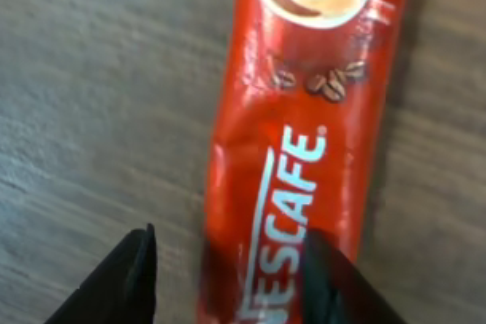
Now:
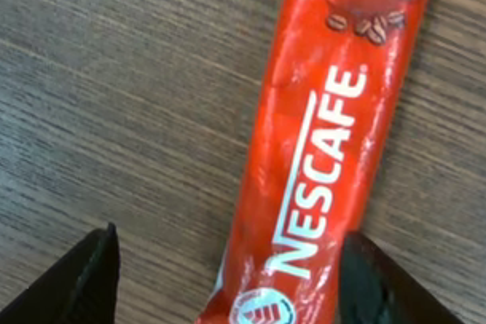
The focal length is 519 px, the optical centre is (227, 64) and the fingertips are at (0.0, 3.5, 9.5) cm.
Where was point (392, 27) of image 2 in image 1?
[353, 81]
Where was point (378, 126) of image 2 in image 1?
[349, 189]
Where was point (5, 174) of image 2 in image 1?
out of view
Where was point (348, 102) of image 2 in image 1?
[307, 167]
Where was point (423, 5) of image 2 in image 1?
[392, 45]
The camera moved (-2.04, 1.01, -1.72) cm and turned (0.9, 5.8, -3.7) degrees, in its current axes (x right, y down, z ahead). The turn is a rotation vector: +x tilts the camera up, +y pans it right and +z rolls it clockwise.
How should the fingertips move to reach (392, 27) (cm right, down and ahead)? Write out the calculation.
Match in image 1: (353, 81)
Lens distortion: small
Corrected for the turn = (353, 81) rotated by (-0.9, -5.8, 3.7) degrees = (297, 95)
Shift in x = 297 - 392 = -95 px
Pixels from centre = 297 - 227 = 70 px
Depth = (focal length * move right - pixels from centre * move ahead) / shift = (519 * (-2.04) - 70 * (-1.72)) / (-95) = (-1058.76 - (-120.4)) / (-95) = -938.36 / (-95) = 9.9 cm
Right of the camera = (x - centre x) * depth / focal length = (392 - 227) * 9.9 / 519 = 3.1 cm
Down from the camera = (y - centre y) * depth / focal length = (27 - 64) * 9.9 / 519 = -0.7 cm
From the fingertips = (right, down, depth) - fingertips = (3.1, -0.7, 9.9) - (0.0, 3.5, 9.5) = (3.1, -4.2, 0.4) cm
Is that point where the fingertips would close? no
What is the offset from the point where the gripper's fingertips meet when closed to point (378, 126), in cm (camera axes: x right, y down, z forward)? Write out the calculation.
Match in image 1: (349, 189)
Lens distortion: small
Corrected for the turn = (349, 189) rotated by (-0.9, -5.8, 3.7) degrees = (287, 201)
Shift in x = 287 - 378 = -91 px
Pixels from centre = 287 - 227 = 60 px
Depth = (focal length * move right - pixels from centre * move ahead) / shift = (519 * (-2.04) - 60 * (-1.72)) / (-91) = (-1058.76 - (-103.2)) / (-91) = -955.56 / (-91) = 10.5 cm
Right of the camera = (x - centre x) * depth / focal length = (378 - 227) * 10.5 / 519 = 3.1 cm
Down from the camera = (y - centre y) * depth / focal length = (126 - 64) * 10.5 / 519 = 1.3 cm
From the fingertips = (right, down, depth) - fingertips = (3.1, 1.3, 10.5) - (0.0, 3.5, 9.5) = (3.1, -2.2, 1.0) cm
Is that point where the fingertips would close? no
